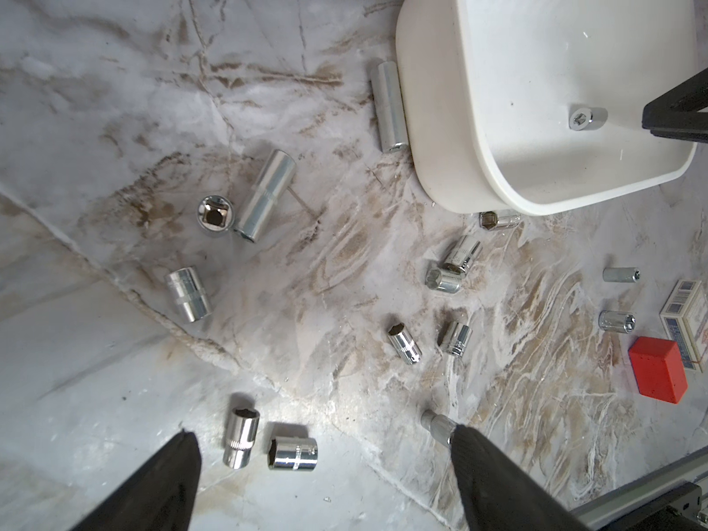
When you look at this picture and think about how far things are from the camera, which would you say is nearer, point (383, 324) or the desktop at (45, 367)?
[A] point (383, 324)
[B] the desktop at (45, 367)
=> [B] the desktop at (45, 367)
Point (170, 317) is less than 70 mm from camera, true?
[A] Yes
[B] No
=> [B] No
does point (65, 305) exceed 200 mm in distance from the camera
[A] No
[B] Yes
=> [A] No
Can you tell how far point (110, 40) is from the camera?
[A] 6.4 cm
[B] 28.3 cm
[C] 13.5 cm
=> [C] 13.5 cm
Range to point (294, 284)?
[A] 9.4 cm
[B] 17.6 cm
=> [B] 17.6 cm
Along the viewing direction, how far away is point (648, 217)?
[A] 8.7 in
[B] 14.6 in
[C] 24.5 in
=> [B] 14.6 in
